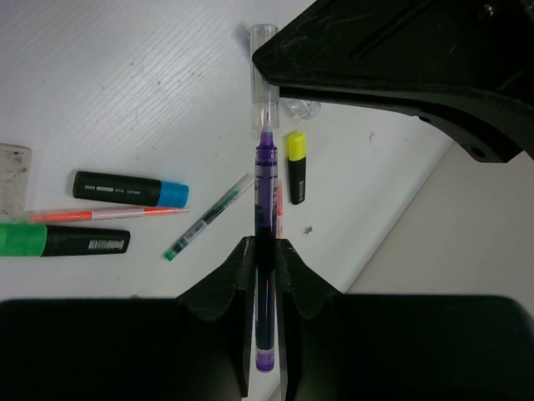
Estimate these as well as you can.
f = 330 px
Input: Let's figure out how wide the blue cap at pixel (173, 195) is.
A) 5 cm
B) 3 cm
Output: B)
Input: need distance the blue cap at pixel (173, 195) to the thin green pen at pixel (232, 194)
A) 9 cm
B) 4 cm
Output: A)
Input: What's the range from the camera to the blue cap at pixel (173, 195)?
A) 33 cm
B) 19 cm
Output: A)
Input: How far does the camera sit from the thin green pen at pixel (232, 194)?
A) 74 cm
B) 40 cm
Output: B)
